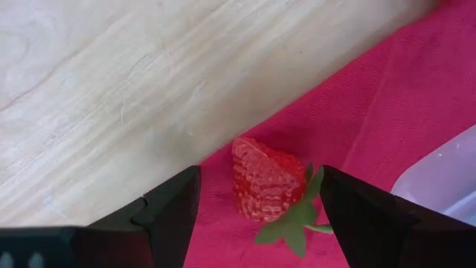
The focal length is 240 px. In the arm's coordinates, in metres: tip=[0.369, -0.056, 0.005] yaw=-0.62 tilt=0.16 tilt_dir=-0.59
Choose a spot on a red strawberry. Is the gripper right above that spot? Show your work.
Red strawberry: at (268, 170)
Going straight down, the gripper lands at: (262, 178)
Offset right in the picture ≈ -0.001 m
Offset up in the picture ≈ 0.010 m
Picture right, in the arm's axes = (cos(yaw), sin(yaw)) = (cos(-0.62), sin(-0.62)) = (0.814, -0.581)
Picture up, in the arm's axes = (-sin(yaw), cos(yaw)) = (0.581, 0.814)
Move = offset right × picture right + offset up × picture up = -0.001 × (0.814, -0.581) + 0.010 × (0.581, 0.814) = (0.005, 0.009) m
Goal = tip + move = (0.369, -0.056) + (0.005, 0.009) = (0.374, -0.047) m
Length of the move = √(0.005² + 0.009²) = 0.010 m
Lined up (within 0.02 m)? 0.010 < 0.02, so yes
